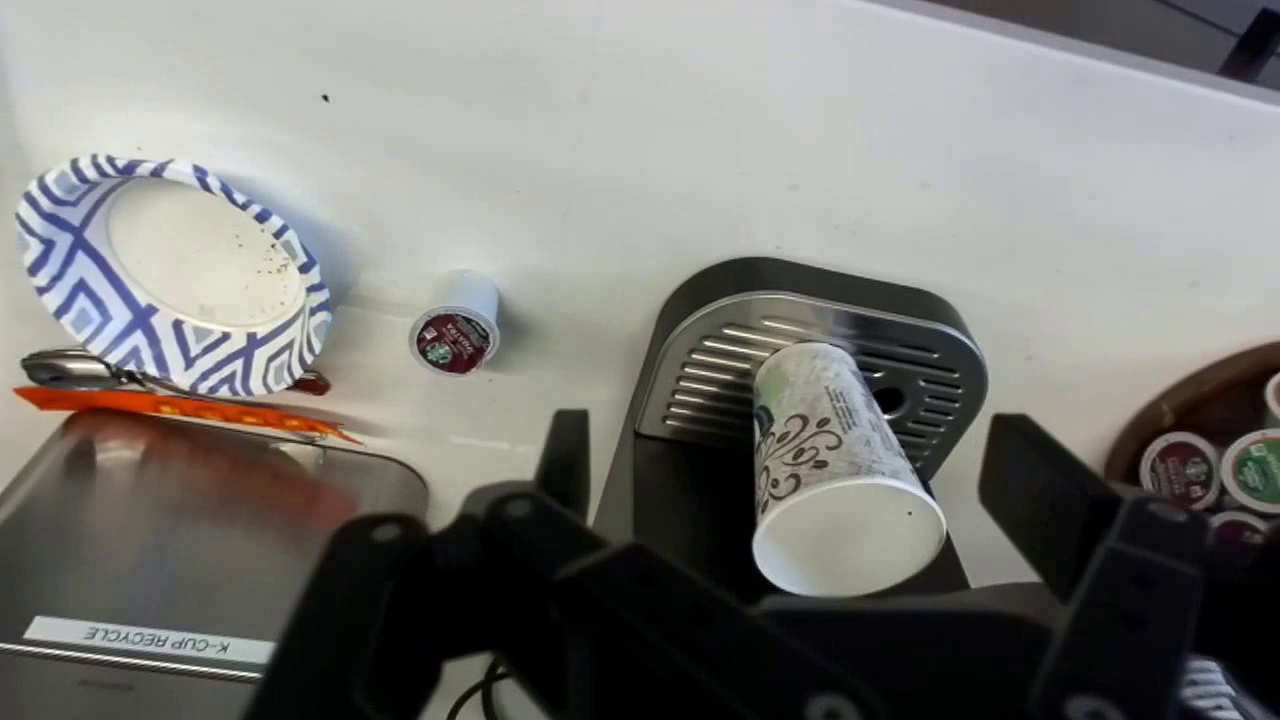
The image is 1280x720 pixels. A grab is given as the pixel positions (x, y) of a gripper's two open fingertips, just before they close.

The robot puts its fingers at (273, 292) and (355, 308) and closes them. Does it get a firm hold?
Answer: Yes

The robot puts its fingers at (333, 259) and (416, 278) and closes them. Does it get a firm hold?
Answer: No

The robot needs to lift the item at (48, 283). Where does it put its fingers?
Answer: [[257, 304], [333, 354]]

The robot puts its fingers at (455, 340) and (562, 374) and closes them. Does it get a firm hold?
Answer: No

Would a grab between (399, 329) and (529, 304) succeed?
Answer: Yes

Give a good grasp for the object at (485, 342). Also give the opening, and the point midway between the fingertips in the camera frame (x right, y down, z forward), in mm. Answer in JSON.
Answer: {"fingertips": [[403, 297], [518, 332]], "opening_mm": 67, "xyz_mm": [-105, -27, 423]}

